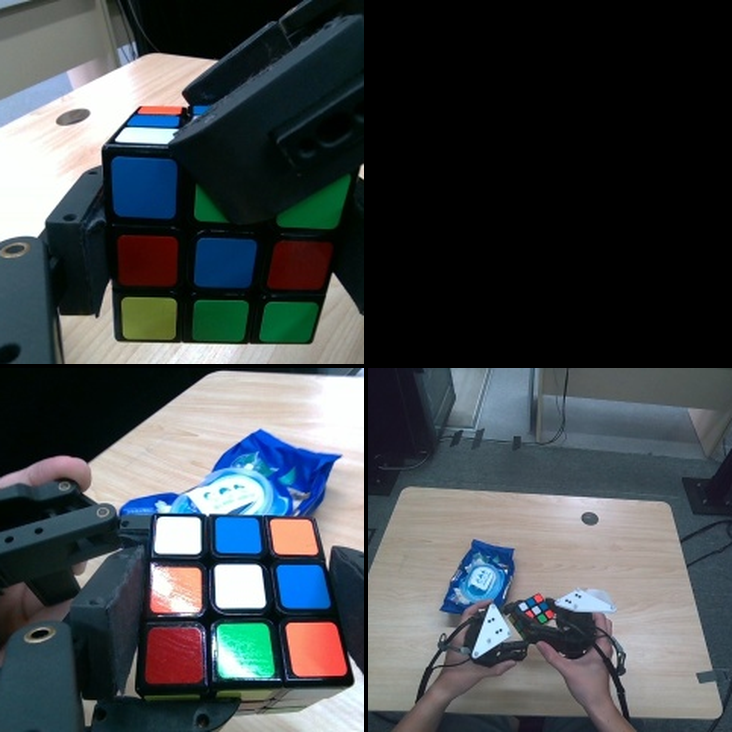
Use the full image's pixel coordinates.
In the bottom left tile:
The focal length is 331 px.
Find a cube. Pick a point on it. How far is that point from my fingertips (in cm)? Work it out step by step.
Where the fingertips would meet: at (235, 569), depth ≈ 11.2 cm
Cube: at (238, 588), depth ≈ 9.2 cm
Ahead = object depth - fingertip depth = 9.2 - 11.2 = -2.0 cm
Right of the fingertips ≈ -0.1 cm
Down from the fingertips ≈ 0.4 cm
Distance = √(ahead² + right² + down²) = √((-2.0)² + (-0.1)² + 0.4²) = 2.0 cm
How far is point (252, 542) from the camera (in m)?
0.100
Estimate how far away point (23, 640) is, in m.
0.061
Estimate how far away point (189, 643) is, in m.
0.083
